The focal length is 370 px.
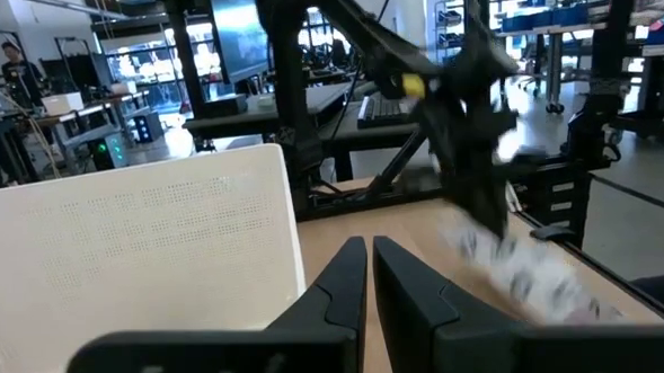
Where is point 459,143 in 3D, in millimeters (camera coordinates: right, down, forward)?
(147, -50, 421)

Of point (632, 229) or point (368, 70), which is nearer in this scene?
point (368, 70)

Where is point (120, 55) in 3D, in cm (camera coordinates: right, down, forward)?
(-265.4, -163.7, 451.9)

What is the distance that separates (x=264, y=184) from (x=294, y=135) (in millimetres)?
268

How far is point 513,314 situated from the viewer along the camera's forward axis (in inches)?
16.00

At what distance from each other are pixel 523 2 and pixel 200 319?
4687mm

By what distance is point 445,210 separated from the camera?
0.671 metres

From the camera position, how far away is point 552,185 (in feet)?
2.381

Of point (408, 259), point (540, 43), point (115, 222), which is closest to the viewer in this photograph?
point (408, 259)

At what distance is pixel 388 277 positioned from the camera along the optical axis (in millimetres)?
85

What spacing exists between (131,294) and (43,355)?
116mm

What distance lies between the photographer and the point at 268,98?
1243 mm

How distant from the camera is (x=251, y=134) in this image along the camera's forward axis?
1092 mm

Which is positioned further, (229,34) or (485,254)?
(229,34)

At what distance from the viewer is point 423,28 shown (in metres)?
4.205

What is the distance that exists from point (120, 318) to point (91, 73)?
5041 millimetres

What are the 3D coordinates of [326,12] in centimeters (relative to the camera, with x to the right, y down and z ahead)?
(-0.8, -24.0, 50.2)

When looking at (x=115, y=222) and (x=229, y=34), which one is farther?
(x=229, y=34)

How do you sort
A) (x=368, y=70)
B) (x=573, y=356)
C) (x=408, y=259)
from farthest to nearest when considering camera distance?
(x=368, y=70) > (x=408, y=259) > (x=573, y=356)

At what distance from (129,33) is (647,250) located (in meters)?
5.480

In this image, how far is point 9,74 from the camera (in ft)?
11.868

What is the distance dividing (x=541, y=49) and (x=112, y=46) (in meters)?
5.244

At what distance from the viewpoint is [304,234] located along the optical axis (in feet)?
2.138
